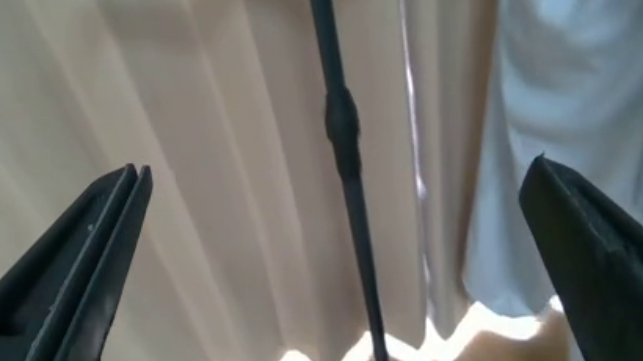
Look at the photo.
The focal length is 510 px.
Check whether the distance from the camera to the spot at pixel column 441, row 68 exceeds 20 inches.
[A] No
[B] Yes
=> B
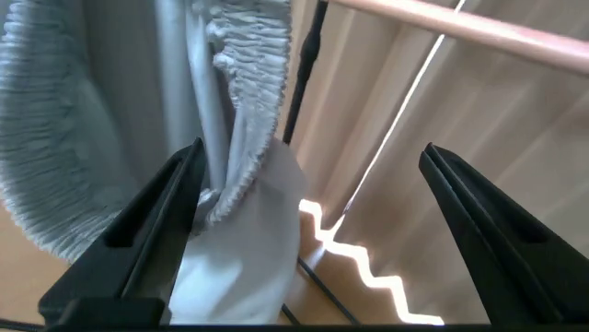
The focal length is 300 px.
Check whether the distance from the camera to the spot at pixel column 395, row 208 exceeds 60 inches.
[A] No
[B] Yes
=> A
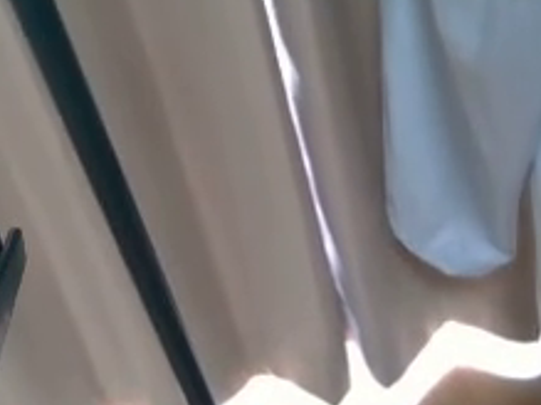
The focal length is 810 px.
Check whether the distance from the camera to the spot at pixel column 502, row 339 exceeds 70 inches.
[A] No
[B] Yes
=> A
